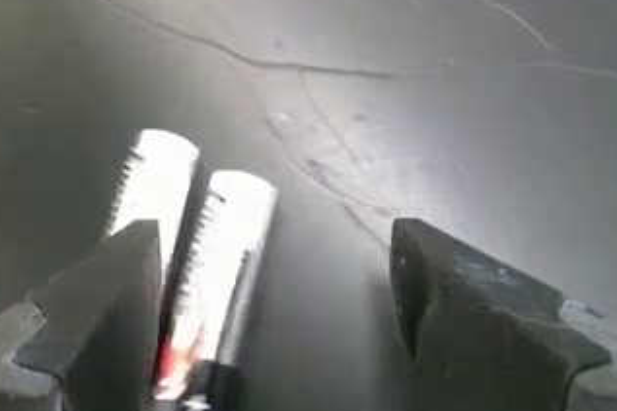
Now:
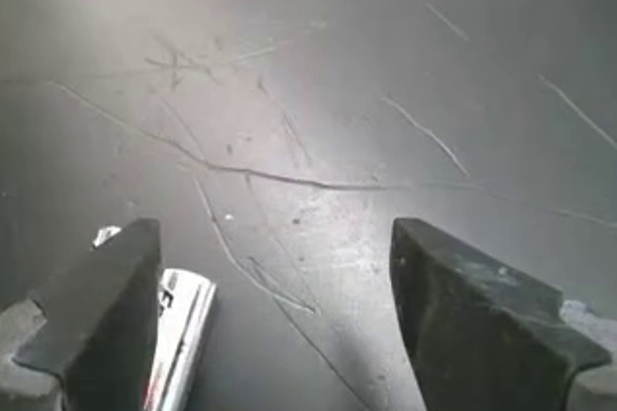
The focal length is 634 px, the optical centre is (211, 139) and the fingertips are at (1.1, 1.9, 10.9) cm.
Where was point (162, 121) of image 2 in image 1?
[199, 20]
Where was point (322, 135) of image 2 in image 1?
[381, 22]
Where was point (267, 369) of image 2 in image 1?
[336, 275]
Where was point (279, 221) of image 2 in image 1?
[339, 117]
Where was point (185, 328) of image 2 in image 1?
[249, 235]
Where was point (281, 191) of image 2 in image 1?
[340, 85]
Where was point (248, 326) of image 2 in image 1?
[311, 231]
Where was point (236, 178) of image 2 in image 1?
[288, 74]
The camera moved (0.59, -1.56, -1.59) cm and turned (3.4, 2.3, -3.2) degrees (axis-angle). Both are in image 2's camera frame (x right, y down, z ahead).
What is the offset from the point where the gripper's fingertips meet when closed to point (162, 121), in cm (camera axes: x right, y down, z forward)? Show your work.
Same point in image 1: (199, 20)
Lens distortion: small
Corrected for the turn = (199, 20) rotated by (-3.4, -2.3, 3.2) degrees = (179, 57)
Parallax in y = 57 − 121 = -64 px
Pixels from centre = 57 − 139 = -82 px
Depth = (focal length × move down − pixels from centre × move ahead) ÷ parallax = (634 × (-1.56) − (-82) × (-1.59)) ÷ (-64) = (-989.04 − 130.38) ÷ (-64) = -1119.42 ÷ (-64) = 17.5 cm
Right of the camera = (x − centre x) × depth ÷ focal length = (162 − 211) × 17.5 ÷ 634 = -1.4 cm
Down from the camera = (y − centre y) × depth ÷ focal length = (121 − 139) × 17.5 ÷ 634 = -0.5 cm
Offset = (right, down, depth) − fingertips = (-1.4, -0.5, 17.5) − (1.1, 1.9, 10.9) = (-2.5, -2.4, 6.6) cm
Between the fingers? no
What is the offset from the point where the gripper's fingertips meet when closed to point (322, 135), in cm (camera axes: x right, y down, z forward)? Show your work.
Same point in image 1: (381, 22)
Lens distortion: small
Corrected for the turn = (381, 22) rotated by (-3.4, -2.3, 3.2) degrees = (358, 70)
Parallax in y = 70 − 135 = -65 px
Pixels from centre = 70 − 139 = -69 px
Depth = (focal length × move down − pixels from centre × move ahead) ÷ parallax = (634 × (-1.56) − (-69) × (-1.59)) ÷ (-65) = (-989.04 − 109.71) ÷ (-65) = -1098.75 ÷ (-65) = 16.9 cm
Right of the camera = (x − centre x) × depth ÷ focal length = (322 − 211) × 16.9 ÷ 634 = 3.0 cm
Down from the camera = (y − centre y) × depth ÷ focal length = (135 − 139) × 16.9 ÷ 634 = -0.1 cm
Offset = (right, down, depth) − fingertips = (3.0, -0.1, 16.9) − (1.1, 1.9, 10.9) = (1.9, -2.0, 6.0) cm
Between the fingers? no
